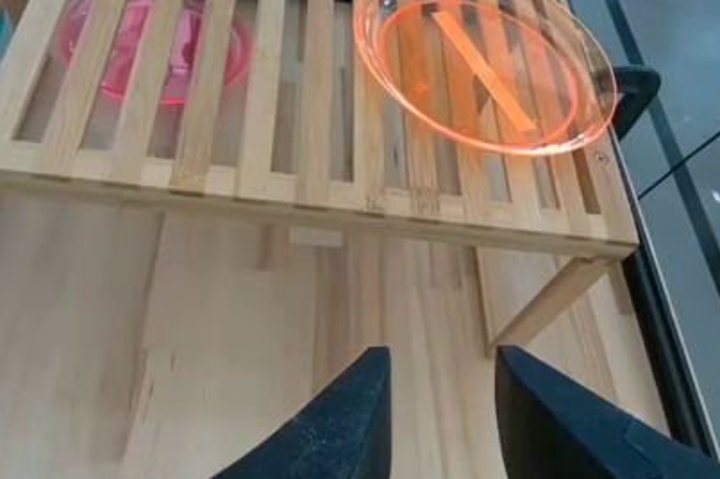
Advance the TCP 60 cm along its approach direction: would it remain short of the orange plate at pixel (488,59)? nope
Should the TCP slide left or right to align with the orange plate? right
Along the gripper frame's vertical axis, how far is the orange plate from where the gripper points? up by 5.1 cm
